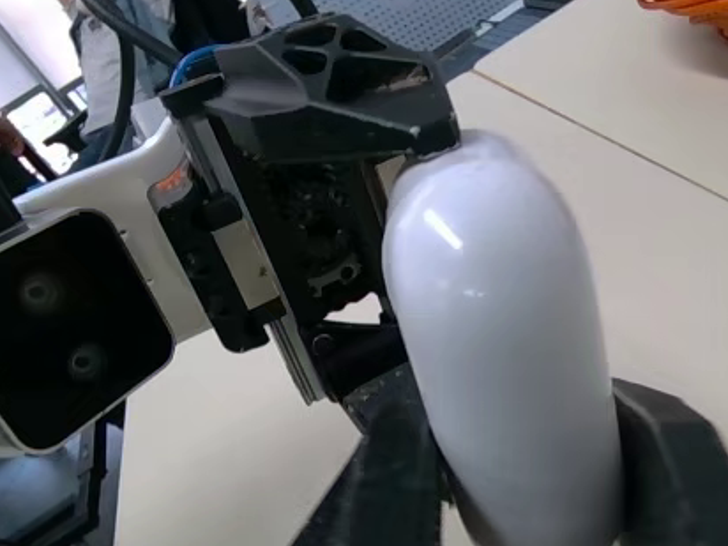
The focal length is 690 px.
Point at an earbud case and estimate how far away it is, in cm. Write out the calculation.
Pixel: (499, 352)
Opposite edges: (417, 385), (602, 326)
Size in pixels = √((602 − 417)² + (385 − 326)²) = 194 px
Real size ≈ 2.1 cm
Depth = focal length × real size / size in pixels = 690 × 2.1 / 194 = 7.5 cm
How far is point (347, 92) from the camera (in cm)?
10.1
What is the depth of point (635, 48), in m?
0.524
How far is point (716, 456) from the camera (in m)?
0.070
